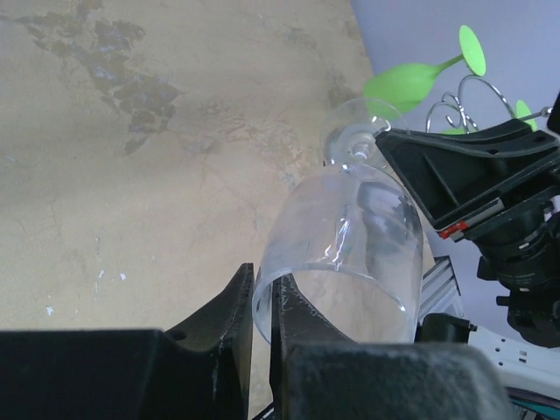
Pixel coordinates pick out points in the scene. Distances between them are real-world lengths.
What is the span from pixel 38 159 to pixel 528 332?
1.682 ft

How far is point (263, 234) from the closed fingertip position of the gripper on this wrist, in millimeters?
347

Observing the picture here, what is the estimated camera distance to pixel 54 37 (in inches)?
14.47

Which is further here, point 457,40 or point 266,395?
point 457,40

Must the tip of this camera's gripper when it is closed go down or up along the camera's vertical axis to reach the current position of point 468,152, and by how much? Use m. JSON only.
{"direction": "up", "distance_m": 0.068}

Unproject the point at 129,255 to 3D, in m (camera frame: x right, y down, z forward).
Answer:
(-0.172, 0.048, 0.377)

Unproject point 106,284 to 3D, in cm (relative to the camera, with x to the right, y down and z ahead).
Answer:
(-18.8, 7.6, 35.8)

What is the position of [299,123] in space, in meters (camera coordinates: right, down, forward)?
(0.026, -0.152, 0.579)

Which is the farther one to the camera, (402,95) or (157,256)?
(402,95)

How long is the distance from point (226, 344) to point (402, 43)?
0.84 metres

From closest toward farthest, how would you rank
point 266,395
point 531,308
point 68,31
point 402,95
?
point 266,395, point 531,308, point 68,31, point 402,95

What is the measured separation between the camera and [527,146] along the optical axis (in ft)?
0.77

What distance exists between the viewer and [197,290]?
1.372ft

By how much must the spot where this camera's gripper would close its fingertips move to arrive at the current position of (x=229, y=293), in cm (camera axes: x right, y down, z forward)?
(-0.9, 0.0, -4.4)

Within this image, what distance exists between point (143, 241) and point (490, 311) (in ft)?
2.48

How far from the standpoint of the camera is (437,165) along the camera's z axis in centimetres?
25.2

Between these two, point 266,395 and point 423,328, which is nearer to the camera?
point 266,395

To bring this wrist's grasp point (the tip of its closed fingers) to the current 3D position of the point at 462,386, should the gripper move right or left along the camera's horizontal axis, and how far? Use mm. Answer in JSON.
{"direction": "right", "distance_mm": 24}

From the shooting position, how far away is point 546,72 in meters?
0.59

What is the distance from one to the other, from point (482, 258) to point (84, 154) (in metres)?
0.43

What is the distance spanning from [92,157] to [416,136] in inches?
13.02

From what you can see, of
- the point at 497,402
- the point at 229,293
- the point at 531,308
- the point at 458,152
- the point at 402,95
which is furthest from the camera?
the point at 402,95

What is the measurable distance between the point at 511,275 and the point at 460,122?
0.51m

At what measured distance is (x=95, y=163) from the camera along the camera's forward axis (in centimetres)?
37.1

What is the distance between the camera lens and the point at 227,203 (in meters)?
0.47

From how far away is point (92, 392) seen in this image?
0.03 metres

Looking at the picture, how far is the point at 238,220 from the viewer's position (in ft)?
1.55
